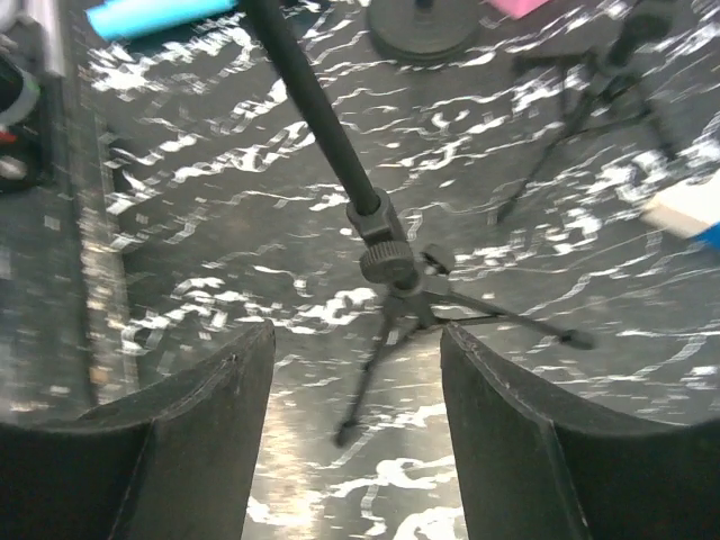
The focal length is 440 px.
In this image, the depth of the surface at (53, 226) is roughly 39.4 centimeters.
The depth at the surface at (303, 199) is 38.1 centimeters.
Relative to the camera, the surface at (507, 92) sits at a depth of 39.9 centimeters.
The distance separating the surface at (583, 86) and the surface at (552, 66) is roughly 3.3 centimeters.
A string stretched from the surface at (352, 285) to the surface at (507, 92) would measure 22.7 centimeters.
Measured from the camera, the surface at (583, 86) is 39.6 centimeters away.
The distance from the camera to the surface at (117, 371) is 35.4 centimeters.
Looking through the camera, the surface at (352, 285) is about 35.7 centimeters away.
